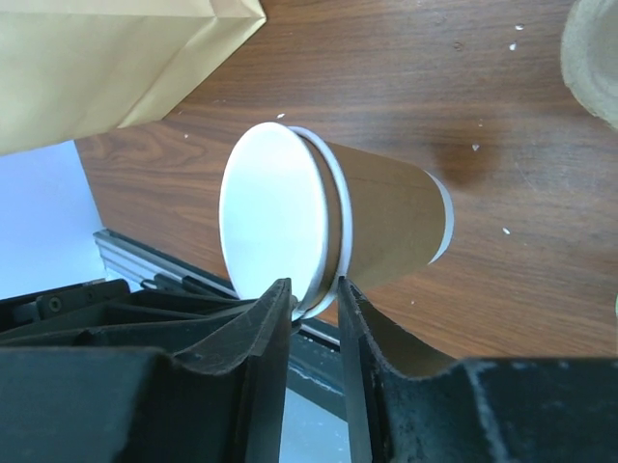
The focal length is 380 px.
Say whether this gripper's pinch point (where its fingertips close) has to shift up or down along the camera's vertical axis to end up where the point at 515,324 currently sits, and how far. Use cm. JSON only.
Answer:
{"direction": "down", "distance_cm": 5.2}

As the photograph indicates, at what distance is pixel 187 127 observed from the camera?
0.43 meters

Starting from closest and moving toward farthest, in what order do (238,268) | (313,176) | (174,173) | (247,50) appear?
1. (313,176)
2. (238,268)
3. (247,50)
4. (174,173)

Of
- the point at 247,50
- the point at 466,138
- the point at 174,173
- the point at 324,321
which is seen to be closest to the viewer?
the point at 466,138

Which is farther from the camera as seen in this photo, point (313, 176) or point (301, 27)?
point (301, 27)

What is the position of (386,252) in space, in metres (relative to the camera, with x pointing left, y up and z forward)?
(-0.031, -0.007, 0.169)

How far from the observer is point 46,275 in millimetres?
673

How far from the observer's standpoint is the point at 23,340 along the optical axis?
0.366ft

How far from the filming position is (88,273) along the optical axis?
73.4cm

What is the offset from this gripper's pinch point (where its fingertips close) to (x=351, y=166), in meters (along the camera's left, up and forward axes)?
(-0.016, 0.047, 0.006)

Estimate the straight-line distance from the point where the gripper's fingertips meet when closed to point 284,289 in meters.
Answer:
0.02

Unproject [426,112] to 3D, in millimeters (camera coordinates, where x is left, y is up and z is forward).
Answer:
(-78, 89, 270)

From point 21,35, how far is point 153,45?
0.289ft

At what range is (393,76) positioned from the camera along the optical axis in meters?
0.27

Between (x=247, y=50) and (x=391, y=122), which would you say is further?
(x=247, y=50)

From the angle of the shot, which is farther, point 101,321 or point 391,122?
point 391,122

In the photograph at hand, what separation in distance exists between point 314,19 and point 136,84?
6.34 inches

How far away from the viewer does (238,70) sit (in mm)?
355

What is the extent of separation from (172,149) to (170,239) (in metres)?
0.16

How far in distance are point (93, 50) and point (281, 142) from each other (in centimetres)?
17.4

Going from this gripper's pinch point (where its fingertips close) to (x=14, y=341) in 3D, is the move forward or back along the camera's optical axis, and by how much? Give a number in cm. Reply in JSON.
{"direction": "back", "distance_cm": 3.9}

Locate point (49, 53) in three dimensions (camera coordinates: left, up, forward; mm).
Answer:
(161, 111, 226)

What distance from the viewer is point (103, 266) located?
0.76 m

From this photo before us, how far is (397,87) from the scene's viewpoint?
27.5 centimetres

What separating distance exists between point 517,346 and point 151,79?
0.38 m

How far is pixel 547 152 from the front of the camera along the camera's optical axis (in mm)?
237
